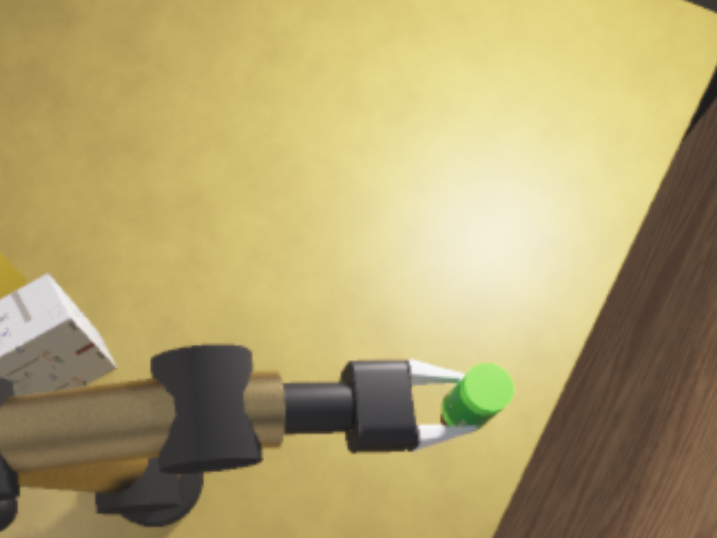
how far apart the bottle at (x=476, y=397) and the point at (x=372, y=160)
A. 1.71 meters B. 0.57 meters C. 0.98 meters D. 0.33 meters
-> B
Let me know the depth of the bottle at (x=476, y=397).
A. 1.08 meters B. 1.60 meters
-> A
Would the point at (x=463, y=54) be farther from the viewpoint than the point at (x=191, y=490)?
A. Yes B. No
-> A
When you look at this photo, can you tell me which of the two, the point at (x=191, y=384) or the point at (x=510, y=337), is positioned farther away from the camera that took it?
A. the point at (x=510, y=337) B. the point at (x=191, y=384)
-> A
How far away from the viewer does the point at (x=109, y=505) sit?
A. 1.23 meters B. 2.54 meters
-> A
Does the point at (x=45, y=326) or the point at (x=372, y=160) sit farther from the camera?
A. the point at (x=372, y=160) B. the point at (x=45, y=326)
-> A
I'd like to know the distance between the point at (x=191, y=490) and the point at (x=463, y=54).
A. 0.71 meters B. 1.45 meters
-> A
